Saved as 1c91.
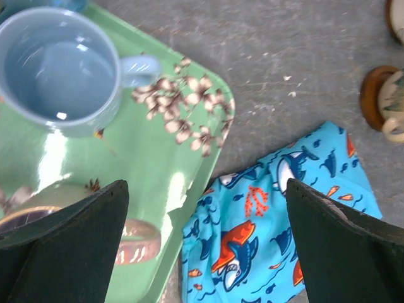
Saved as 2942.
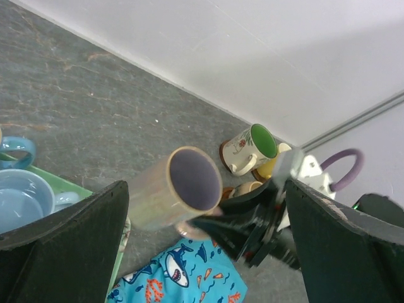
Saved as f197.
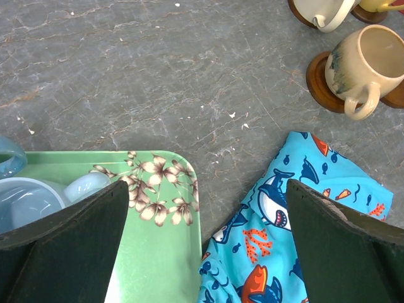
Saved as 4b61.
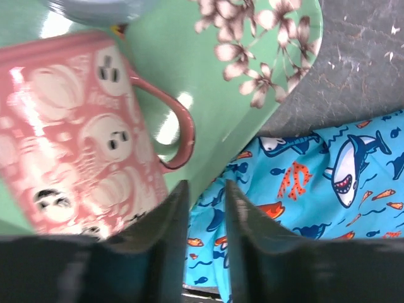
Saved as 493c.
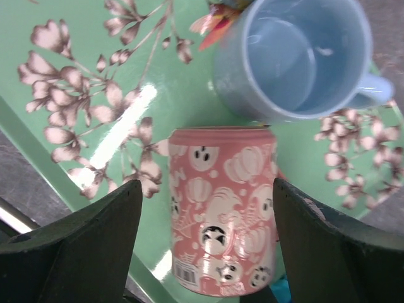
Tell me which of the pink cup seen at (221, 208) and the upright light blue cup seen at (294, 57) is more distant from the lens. upright light blue cup
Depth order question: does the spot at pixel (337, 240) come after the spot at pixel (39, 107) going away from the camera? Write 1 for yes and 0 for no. 0
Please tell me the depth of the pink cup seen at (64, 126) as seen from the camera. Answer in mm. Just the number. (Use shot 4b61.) 126
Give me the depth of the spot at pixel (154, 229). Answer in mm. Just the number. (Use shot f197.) 338
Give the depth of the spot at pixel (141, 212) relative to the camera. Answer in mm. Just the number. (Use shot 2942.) 352
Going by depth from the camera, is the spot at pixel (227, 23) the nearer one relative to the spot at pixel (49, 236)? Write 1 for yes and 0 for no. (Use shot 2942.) 0
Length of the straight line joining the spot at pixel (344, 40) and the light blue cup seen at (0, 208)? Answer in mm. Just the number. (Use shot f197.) 474
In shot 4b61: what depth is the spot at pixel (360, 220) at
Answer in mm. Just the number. 301
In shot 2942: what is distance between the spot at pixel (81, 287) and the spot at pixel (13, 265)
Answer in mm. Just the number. 38
